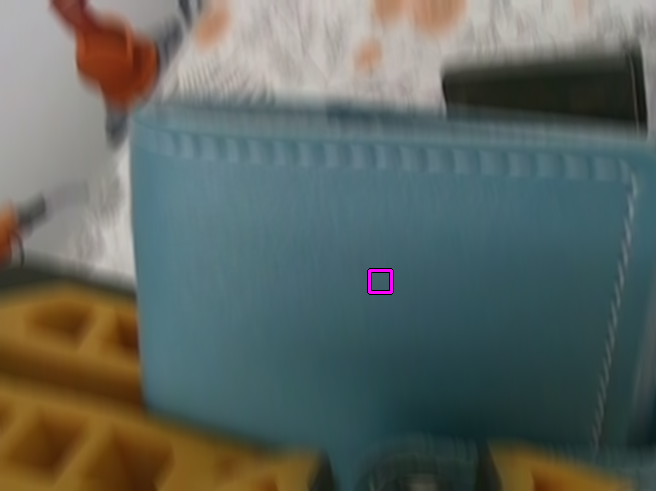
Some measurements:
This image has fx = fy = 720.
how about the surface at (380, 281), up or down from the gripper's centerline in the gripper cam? Up.
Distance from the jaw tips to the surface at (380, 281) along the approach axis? Around 0.8 centimeters.
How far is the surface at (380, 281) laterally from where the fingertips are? 0.3 centimeters to the left.
